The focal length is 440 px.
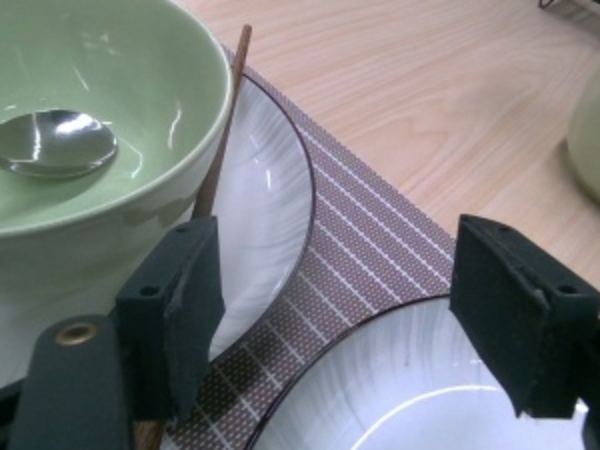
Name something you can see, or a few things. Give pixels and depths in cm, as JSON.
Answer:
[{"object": "green bowl", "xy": [23, 71], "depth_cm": 16.8}, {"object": "spoon", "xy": [45, 145], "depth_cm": 16.5}, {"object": "empty white plate", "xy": [393, 391], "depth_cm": 14.3}]

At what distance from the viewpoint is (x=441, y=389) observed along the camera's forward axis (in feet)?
0.488

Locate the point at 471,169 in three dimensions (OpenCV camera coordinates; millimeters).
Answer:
(99, -33, 252)

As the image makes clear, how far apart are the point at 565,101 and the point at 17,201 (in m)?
0.355

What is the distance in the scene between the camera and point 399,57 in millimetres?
312

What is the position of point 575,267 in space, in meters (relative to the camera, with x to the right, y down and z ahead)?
(0.140, 0.021, 0.221)

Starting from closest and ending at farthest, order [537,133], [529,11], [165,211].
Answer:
[165,211], [537,133], [529,11]

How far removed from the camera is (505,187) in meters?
0.248

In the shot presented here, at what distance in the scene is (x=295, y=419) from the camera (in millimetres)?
119

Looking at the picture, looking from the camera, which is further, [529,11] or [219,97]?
[529,11]

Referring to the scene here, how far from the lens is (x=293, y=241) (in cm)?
16.1

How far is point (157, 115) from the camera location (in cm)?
17.9

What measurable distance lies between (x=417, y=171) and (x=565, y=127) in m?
0.138

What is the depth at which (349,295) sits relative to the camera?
0.605 ft

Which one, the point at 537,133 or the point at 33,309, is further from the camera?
the point at 537,133

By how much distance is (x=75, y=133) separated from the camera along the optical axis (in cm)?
17.3

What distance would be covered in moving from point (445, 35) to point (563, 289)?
1.085 ft

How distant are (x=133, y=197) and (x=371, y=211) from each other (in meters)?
0.136
